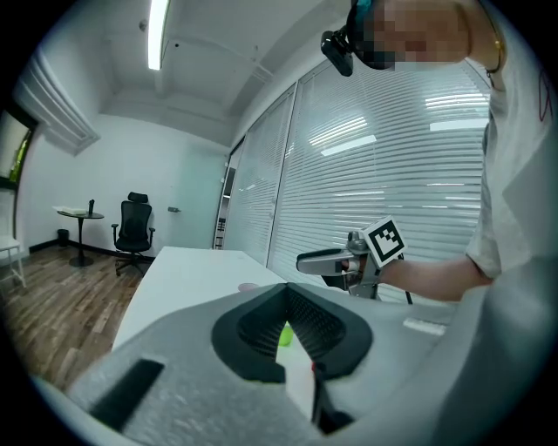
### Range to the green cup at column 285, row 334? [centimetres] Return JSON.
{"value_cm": 22}

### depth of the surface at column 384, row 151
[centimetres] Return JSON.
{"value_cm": 39}

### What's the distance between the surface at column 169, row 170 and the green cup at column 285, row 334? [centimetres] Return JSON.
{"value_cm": 298}

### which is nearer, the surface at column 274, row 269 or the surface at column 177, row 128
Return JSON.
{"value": "surface at column 274, row 269"}

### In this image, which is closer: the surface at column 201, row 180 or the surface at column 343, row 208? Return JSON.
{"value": "surface at column 343, row 208"}

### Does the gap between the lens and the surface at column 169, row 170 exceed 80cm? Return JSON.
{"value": true}

